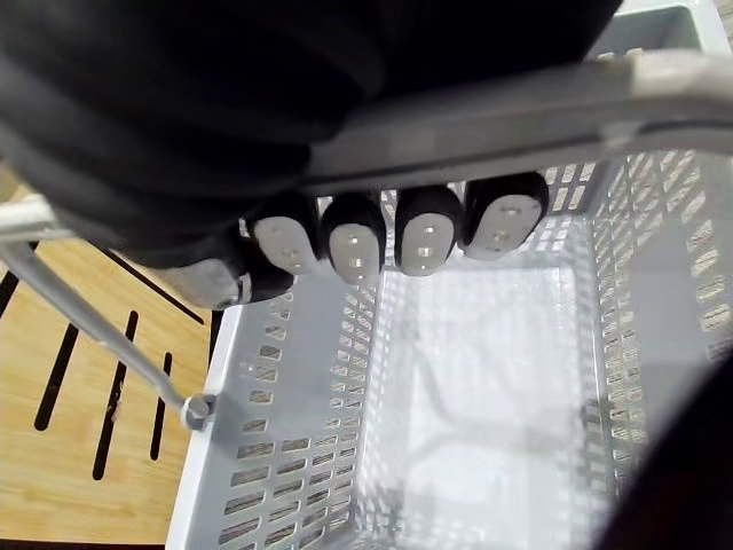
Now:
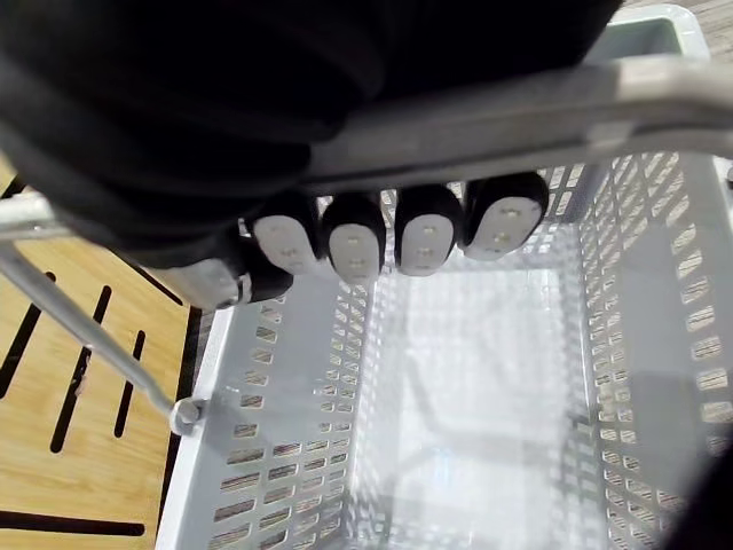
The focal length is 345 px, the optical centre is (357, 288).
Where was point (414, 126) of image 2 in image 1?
on the gripper
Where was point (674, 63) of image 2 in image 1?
on the gripper
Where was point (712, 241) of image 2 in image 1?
out of view
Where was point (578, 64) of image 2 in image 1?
on the gripper
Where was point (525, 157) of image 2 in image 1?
on the gripper
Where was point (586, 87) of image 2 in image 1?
on the gripper
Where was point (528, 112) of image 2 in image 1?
on the gripper
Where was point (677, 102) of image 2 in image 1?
on the gripper
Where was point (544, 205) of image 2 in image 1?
on the gripper
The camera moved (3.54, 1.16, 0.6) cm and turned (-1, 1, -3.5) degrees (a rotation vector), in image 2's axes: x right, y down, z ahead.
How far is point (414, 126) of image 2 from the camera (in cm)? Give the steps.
Match in image 1: it moves with the camera, so can't triangulate
Estimated depth ≈ 5.9 cm
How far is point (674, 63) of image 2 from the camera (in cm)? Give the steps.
Match in image 1: it moves with the camera, so can't triangulate
Estimated depth ≈ 5.1 cm
